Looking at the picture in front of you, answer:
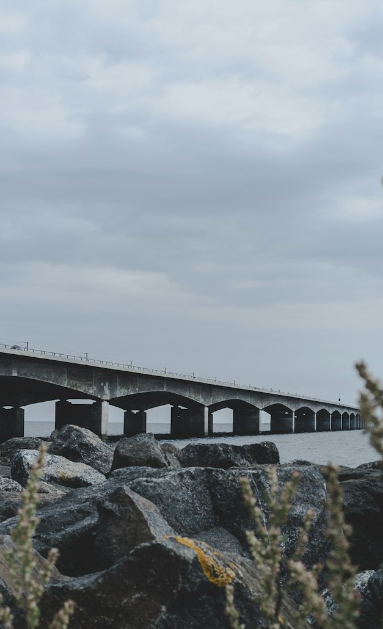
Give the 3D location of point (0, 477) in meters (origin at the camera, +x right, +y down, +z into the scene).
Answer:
(-3.28, 2.82, 11.15)

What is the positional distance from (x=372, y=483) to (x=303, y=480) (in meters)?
1.10

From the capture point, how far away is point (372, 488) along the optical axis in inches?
330

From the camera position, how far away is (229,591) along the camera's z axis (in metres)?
2.20

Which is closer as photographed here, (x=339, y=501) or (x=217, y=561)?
(x=339, y=501)

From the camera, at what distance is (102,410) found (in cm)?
5874

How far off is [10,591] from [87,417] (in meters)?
56.1

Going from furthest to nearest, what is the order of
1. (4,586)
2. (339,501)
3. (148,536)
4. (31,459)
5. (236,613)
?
(31,459) > (148,536) > (4,586) > (236,613) > (339,501)

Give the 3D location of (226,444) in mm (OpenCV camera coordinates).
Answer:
(799, 2961, 14591)

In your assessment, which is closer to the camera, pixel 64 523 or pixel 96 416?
pixel 64 523

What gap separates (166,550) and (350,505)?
4.53 m

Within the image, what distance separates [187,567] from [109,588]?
54 centimetres

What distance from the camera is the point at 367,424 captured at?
1678mm

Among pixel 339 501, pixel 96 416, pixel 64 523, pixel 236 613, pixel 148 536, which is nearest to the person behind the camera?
pixel 339 501

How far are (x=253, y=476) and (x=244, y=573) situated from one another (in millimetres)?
3877

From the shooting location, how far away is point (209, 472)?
7677mm

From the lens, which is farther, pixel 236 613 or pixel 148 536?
pixel 148 536

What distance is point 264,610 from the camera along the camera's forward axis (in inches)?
79.6

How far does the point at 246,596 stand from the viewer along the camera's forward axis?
4.43 m

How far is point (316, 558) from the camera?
23.9ft

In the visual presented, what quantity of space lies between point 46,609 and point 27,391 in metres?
55.2

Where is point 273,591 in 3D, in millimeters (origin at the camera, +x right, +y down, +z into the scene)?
(261, 884, 2014)

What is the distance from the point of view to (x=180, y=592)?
424 centimetres
